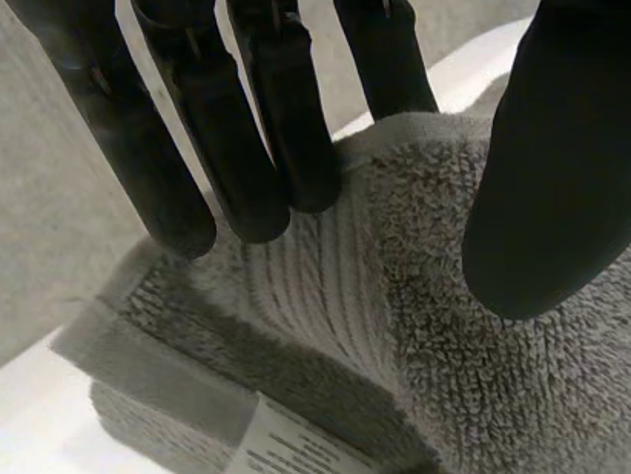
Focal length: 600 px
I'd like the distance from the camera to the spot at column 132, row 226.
27.1 in
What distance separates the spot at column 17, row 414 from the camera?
18.9 in
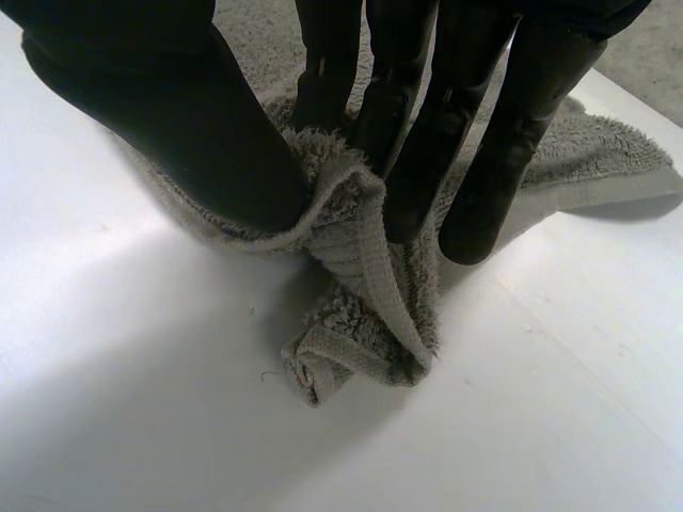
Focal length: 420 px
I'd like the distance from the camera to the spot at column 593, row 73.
22.0 in
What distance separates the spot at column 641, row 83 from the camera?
21.6 in
